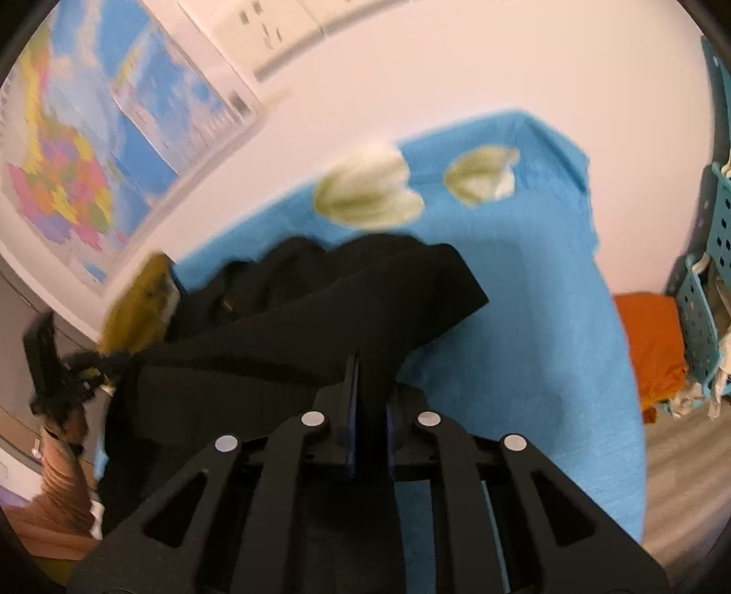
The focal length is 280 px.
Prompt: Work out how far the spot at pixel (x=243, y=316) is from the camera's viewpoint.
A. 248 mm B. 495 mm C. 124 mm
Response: A

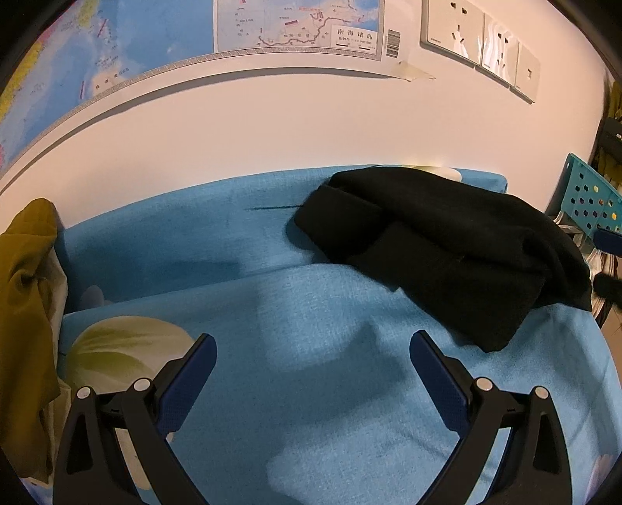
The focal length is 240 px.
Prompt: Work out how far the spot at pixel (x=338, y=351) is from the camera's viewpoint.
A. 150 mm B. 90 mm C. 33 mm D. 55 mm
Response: A

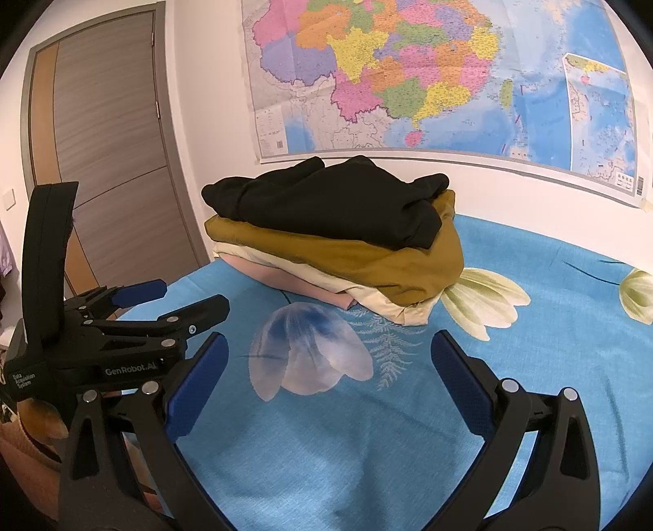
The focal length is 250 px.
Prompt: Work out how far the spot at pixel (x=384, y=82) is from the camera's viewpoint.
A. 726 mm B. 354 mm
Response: B

